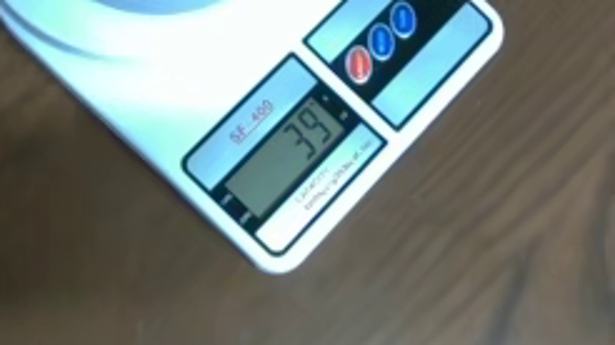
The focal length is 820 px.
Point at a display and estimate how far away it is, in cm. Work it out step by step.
Position in the image: (311, 131)
Edges: (240, 202), (328, 114)
Apparent size = √((328 - 240)² + (202 - 114)²) = 124 px
Actual size ≈ 5.2 cm
Distance = focal length · actual size / apparent size = 820 · 5.2 / 124 = 34.4 cm
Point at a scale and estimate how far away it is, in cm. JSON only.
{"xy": [271, 93], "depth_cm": 33.6}
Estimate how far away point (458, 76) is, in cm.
35.0
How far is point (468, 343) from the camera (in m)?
0.332
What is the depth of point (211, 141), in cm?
32.8
